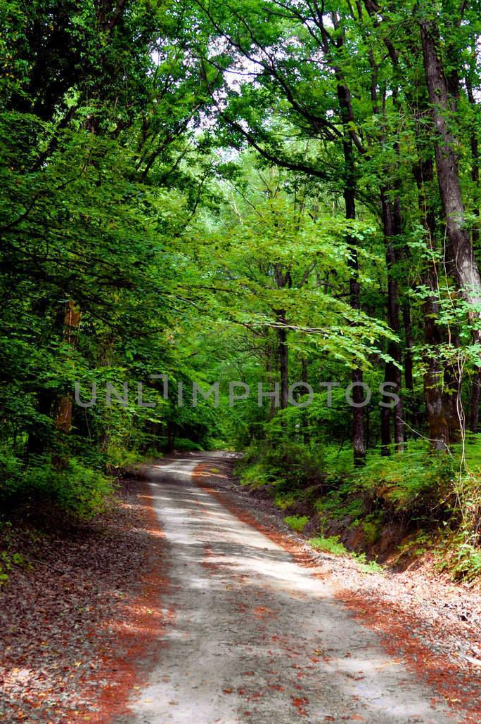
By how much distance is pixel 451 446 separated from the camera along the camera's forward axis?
472 inches

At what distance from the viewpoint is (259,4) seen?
17.8m

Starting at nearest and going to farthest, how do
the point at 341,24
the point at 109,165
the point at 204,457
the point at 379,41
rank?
the point at 109,165 < the point at 379,41 < the point at 341,24 < the point at 204,457

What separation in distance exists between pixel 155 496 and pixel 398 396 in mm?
10453

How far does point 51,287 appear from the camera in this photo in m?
9.33

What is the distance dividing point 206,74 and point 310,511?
45.5 ft

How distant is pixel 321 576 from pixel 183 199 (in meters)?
19.9

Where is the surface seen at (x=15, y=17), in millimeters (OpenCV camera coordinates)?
(-3731, -5685, 10083)

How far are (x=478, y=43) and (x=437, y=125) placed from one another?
964cm

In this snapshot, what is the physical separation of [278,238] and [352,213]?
7349 millimetres

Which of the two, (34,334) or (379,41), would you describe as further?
(379,41)

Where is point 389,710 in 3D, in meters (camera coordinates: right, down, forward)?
(1.35, 3.16, 5.23)

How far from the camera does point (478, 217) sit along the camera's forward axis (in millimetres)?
10484

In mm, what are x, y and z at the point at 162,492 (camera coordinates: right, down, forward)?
(-3183, 5314, 23727)

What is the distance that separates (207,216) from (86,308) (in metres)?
28.2

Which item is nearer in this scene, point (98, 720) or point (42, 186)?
point (98, 720)

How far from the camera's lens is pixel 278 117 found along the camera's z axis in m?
19.5

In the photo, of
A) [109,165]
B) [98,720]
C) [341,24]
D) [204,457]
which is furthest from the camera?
[204,457]

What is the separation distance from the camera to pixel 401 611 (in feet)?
27.3

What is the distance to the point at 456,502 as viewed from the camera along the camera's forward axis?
414 inches

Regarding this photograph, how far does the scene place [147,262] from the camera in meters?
9.00

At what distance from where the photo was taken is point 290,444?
2407 centimetres

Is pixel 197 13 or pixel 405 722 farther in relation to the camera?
pixel 197 13
